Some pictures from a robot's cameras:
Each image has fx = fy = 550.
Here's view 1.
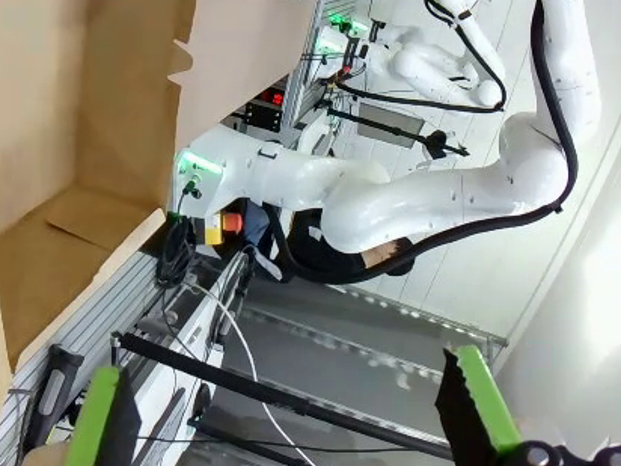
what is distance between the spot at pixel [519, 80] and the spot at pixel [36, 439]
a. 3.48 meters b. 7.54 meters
a
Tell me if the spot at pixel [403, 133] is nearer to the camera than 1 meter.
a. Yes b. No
b
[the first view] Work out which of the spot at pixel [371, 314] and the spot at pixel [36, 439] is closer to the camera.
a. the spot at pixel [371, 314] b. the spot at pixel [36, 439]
b
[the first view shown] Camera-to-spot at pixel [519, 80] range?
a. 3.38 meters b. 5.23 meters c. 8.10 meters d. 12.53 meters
a
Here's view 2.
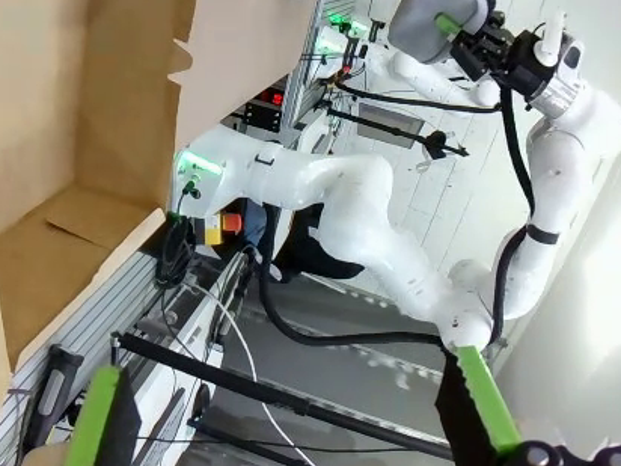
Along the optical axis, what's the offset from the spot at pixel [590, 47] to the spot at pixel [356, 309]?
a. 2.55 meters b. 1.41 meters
b
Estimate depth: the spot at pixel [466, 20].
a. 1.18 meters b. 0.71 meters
b
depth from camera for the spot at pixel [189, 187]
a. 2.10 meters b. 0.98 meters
b
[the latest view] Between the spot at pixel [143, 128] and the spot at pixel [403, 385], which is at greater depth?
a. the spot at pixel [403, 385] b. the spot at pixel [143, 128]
a
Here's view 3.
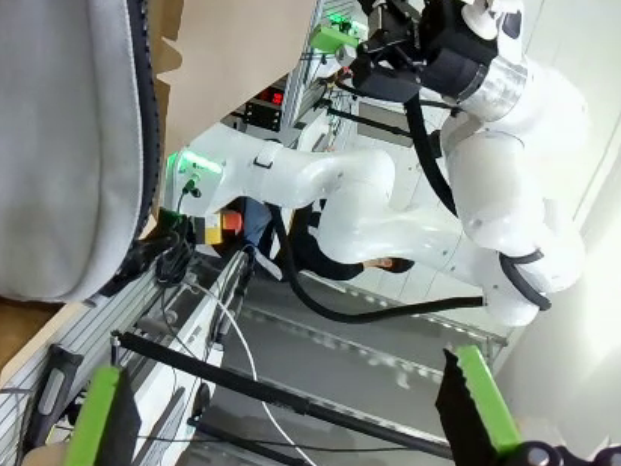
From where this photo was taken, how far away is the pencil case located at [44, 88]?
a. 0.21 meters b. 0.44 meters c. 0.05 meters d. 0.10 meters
a
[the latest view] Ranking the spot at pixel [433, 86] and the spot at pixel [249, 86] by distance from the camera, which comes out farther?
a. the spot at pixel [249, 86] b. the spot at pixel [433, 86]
a
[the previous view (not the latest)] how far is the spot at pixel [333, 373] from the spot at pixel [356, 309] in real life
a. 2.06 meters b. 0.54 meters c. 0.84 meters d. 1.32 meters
c
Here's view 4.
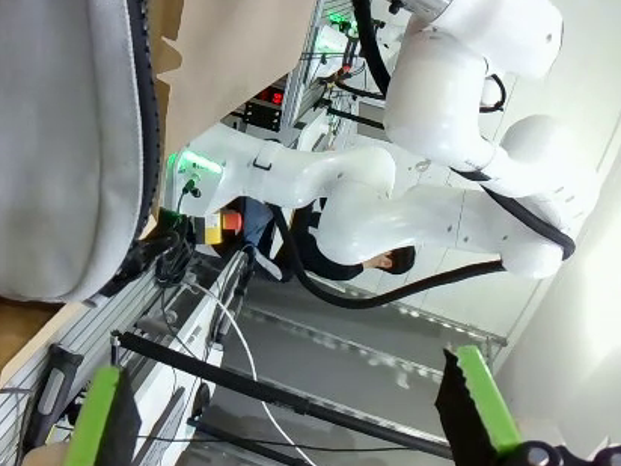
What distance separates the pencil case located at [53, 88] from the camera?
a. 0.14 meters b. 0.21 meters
b
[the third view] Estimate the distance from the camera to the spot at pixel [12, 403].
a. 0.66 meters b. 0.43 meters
a
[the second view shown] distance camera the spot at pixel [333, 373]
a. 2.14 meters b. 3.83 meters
b
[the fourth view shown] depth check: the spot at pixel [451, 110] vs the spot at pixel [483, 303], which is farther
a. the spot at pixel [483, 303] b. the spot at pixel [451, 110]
a
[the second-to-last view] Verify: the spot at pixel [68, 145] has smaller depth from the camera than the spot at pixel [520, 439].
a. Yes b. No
b
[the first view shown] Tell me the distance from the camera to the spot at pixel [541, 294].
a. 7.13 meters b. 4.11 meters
b
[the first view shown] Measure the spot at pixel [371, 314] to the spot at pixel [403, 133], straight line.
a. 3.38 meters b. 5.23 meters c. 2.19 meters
c
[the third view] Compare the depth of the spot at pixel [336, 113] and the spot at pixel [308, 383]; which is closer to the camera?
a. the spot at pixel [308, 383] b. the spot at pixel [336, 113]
b
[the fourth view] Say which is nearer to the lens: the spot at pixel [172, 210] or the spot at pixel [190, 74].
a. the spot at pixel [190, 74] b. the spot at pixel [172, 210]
a
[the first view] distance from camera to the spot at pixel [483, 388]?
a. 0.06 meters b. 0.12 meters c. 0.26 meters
b
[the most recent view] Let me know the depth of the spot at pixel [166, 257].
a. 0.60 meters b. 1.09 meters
b
